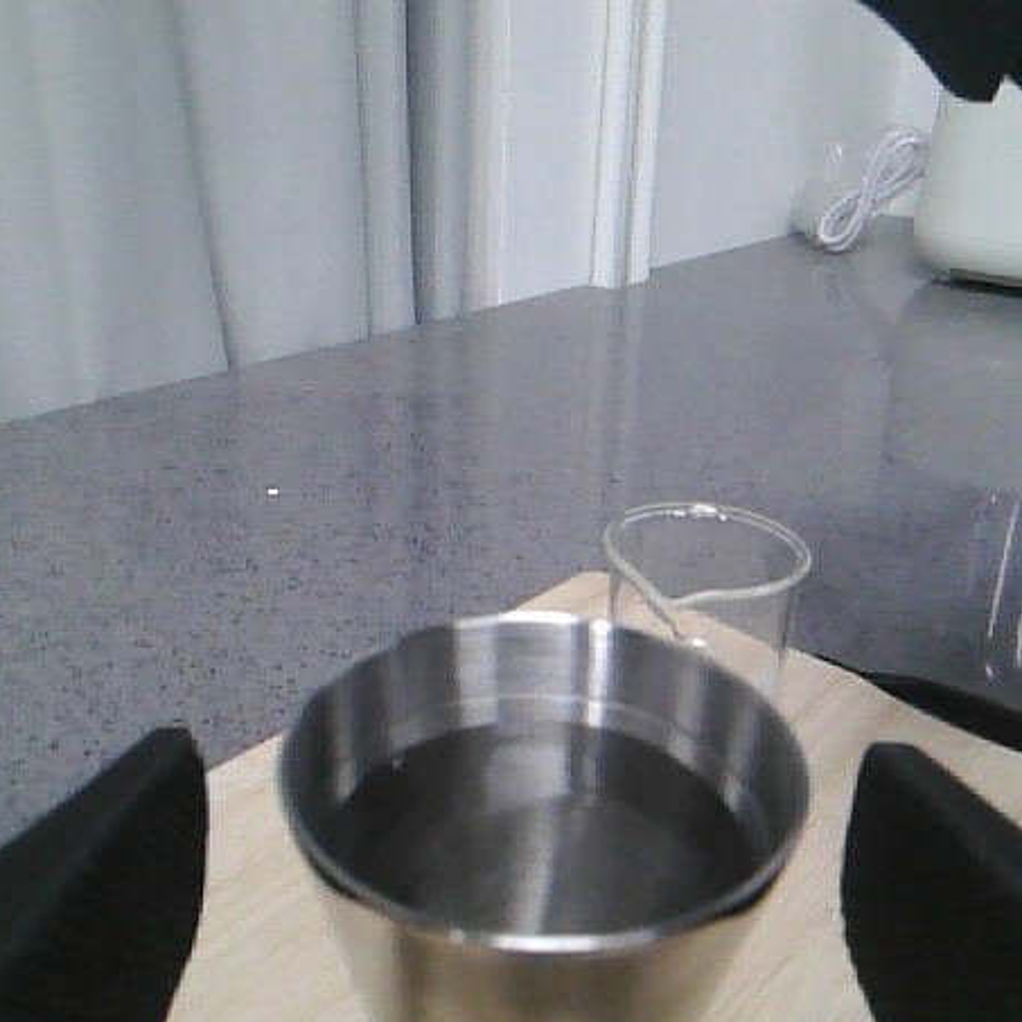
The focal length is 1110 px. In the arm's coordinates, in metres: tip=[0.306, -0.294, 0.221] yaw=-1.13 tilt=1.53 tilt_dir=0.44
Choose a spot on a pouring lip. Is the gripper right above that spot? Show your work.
Pouring lip: pixel (341, 880)
Where the gripper would land: (530, 858)
Error right in the picture ~ -0.016 m
Error up in the picture ~ -0.026 m
Picture right, in the arm's axes = (cos(yaw), sin(yaw)) = (cos(-1.13), sin(-1.13)) = (0.427, -0.904)
Picture up, in the arm's axes = (-sin(yaw), cos(yaw)) = (0.904, 0.427)
Move = error right * picture right + error up * picture up = -0.016 * (0.427, -0.904) + (-0.026) * (0.904, 0.427) = (-0.030, 0.003) m
New position = tip + move = (0.306, -0.294) + (-0.030, 0.003) = (0.276, -0.291) m
Length of the move = sqrt((-0.030)**2 + 0.003**2) = 0.030 m
Lined up (within 0.02 m)? 0.030 >= 0.02, so no
